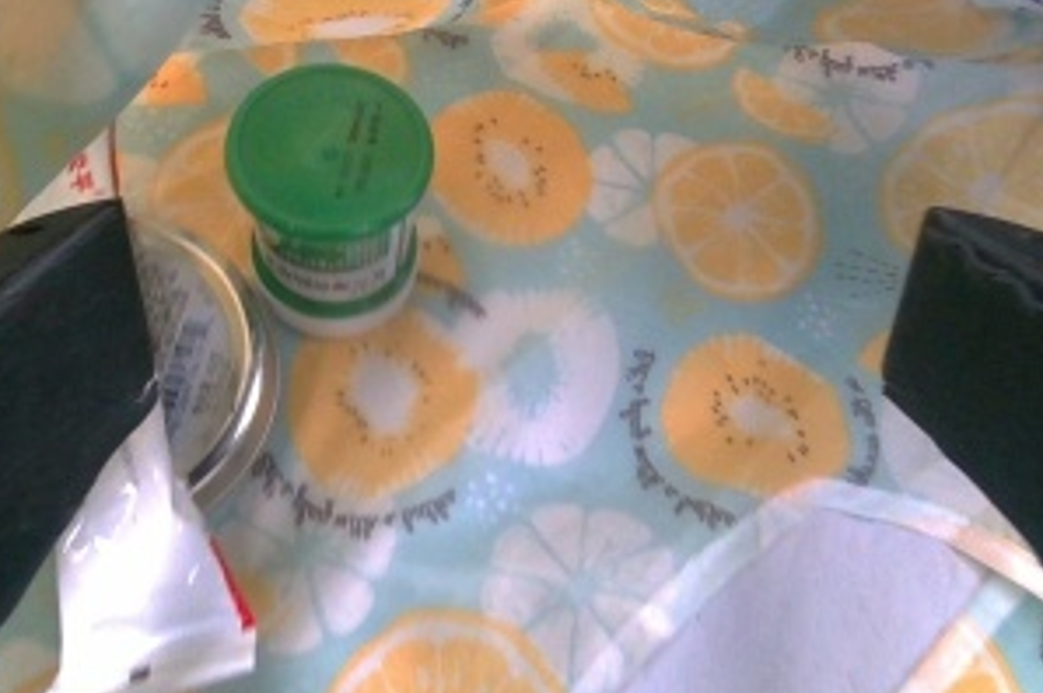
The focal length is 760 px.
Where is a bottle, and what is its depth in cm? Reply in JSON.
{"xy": [327, 197], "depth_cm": 14.6}
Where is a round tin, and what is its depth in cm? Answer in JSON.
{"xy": [215, 362], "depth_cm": 15.9}
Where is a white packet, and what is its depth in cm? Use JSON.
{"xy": [145, 579], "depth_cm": 10.0}
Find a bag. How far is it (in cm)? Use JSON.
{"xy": [701, 211], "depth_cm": 21.2}
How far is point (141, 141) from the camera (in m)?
0.199
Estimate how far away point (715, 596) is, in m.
0.174
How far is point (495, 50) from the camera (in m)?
0.227
